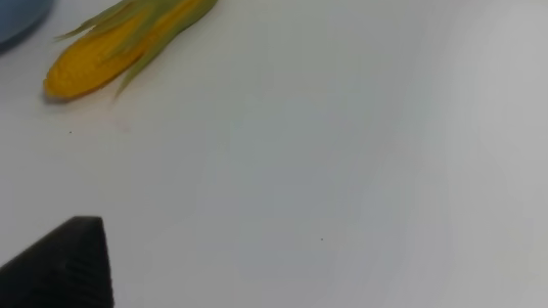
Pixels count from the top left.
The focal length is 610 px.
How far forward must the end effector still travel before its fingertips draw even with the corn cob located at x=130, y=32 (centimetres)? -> The corn cob located at x=130, y=32: 36.7 centimetres.
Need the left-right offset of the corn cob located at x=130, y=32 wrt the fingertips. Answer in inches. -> Roughly 6.1 inches left.
